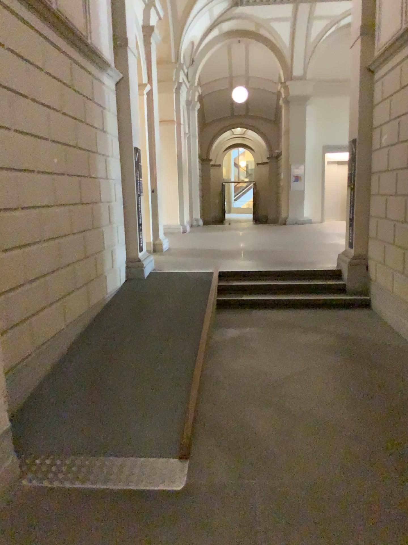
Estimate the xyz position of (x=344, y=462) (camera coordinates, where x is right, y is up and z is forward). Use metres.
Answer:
(0.82, -1.14, 2.62)

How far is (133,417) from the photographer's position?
121 inches

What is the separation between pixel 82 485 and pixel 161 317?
2.56m

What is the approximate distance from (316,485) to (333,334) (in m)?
2.63

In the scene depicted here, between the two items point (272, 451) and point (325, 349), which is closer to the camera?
point (272, 451)

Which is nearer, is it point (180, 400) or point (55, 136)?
point (180, 400)

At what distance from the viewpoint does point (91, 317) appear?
486cm

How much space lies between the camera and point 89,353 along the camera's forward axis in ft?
13.3

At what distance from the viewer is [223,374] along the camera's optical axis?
3889 mm

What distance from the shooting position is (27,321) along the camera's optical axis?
3355 millimetres

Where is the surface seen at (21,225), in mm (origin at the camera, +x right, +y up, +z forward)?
(-1322, 296, 3271)

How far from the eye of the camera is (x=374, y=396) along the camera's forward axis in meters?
3.42

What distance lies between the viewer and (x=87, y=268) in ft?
15.7

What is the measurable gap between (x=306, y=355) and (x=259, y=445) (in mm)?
1634

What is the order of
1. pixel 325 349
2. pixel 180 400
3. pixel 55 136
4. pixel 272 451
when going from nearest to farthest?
pixel 272 451 → pixel 180 400 → pixel 55 136 → pixel 325 349

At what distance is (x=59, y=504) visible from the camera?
2.30 meters

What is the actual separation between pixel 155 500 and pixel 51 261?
2207mm

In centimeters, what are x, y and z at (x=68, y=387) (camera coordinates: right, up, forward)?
(-105, -93, 348)

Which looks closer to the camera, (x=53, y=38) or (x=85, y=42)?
(x=53, y=38)

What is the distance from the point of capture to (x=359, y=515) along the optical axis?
218cm

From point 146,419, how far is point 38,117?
2.48 m

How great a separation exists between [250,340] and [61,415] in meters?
2.21

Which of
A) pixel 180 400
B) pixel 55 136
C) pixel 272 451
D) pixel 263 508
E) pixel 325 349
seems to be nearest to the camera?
pixel 263 508
